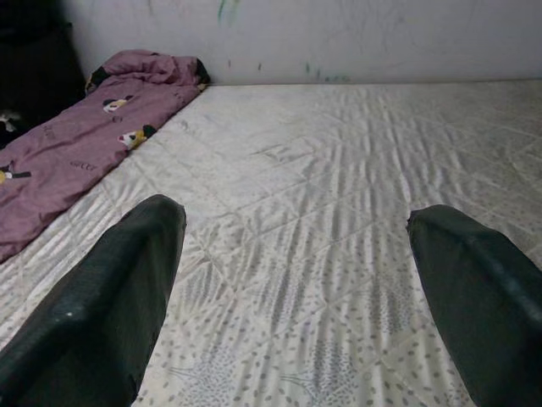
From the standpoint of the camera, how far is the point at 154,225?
0.259ft

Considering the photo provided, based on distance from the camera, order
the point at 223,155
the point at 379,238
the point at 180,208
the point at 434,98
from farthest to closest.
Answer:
the point at 434,98 > the point at 223,155 > the point at 379,238 > the point at 180,208

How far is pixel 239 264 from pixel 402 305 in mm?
261

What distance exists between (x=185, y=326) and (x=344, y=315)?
0.227 m

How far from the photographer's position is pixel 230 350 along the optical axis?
0.457 metres

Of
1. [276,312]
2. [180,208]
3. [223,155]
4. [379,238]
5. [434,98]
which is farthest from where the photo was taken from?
[434,98]

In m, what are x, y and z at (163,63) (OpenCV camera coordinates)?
(-0.402, -0.512, 1.298)

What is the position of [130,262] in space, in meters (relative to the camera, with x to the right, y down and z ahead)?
(-0.027, 0.012, 0.066)

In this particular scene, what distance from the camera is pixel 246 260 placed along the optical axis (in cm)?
58.7

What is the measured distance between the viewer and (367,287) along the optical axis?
522 millimetres

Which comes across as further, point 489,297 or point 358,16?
point 358,16

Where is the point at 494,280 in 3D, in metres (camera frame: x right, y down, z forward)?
(0.043, 0.015, 0.066)

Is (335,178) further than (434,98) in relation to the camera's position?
No

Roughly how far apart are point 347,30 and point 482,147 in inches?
24.47

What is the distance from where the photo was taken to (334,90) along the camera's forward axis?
3.947ft

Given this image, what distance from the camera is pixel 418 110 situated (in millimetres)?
1014

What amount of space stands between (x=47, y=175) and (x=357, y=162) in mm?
771

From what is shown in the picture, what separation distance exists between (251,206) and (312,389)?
378mm

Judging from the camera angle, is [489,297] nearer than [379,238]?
Yes

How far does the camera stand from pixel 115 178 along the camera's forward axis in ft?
2.825

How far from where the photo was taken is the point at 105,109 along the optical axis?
3.845 ft

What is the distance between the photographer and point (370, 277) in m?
0.536

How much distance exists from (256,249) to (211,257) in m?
0.079
